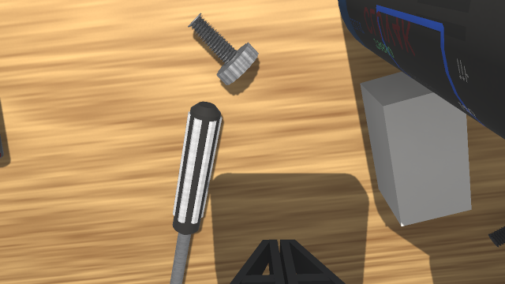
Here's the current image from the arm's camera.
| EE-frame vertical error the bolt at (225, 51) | up 3cm |
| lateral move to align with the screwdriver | left 3cm |
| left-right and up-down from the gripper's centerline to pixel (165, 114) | left 4cm and up 0cm |
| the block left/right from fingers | right 6cm |
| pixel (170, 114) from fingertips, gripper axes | left 4cm, up 0cm and forward 9cm |
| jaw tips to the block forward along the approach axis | 6cm |
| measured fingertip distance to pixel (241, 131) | 9cm |
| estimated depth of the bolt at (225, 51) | 15cm |
